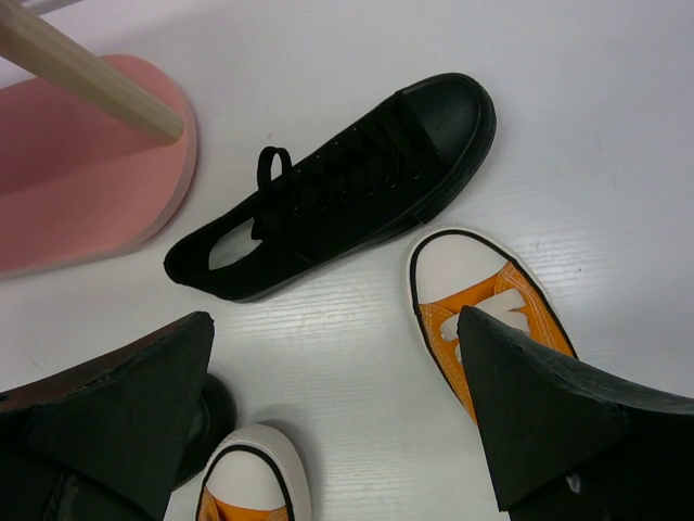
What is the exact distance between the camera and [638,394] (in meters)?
0.074

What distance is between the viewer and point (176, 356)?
0.118 metres

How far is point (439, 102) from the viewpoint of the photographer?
0.944 ft

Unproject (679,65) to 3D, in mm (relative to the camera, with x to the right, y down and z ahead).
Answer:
(231, -138, 296)

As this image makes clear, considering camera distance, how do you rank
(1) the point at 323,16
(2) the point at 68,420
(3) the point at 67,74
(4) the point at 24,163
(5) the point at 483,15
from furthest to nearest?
(4) the point at 24,163
(1) the point at 323,16
(5) the point at 483,15
(3) the point at 67,74
(2) the point at 68,420

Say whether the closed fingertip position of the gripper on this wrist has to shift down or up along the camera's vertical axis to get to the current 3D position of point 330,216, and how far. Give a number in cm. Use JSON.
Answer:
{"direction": "up", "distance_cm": 5.1}

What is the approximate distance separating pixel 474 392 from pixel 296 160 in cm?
27.1

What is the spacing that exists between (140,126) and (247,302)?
158mm

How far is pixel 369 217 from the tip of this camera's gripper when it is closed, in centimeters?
15.5

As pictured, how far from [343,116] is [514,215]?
157mm

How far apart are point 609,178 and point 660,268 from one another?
0.070 metres

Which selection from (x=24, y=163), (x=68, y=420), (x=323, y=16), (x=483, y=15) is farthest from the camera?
(x=24, y=163)

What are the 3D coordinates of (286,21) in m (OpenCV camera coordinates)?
(-0.055, -0.214, 0.376)

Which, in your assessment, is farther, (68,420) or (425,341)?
(425,341)

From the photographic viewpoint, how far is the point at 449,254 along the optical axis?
0.276 m

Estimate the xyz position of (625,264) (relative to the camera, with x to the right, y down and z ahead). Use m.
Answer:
(0.188, 0.000, 0.290)

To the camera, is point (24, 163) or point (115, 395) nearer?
point (115, 395)

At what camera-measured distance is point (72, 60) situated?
0.252 metres

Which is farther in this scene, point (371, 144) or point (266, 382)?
point (266, 382)

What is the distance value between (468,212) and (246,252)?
6.82 inches

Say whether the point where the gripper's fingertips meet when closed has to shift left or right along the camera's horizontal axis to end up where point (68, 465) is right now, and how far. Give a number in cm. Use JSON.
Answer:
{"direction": "left", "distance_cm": 4.3}

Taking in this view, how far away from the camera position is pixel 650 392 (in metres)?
0.077

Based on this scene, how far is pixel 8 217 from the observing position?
0.390 metres

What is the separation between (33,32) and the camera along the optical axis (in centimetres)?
22.7

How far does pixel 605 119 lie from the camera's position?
0.304m

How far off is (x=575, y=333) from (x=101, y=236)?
0.380m

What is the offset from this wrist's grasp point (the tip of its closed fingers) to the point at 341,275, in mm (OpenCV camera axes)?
(-1, -10, 187)
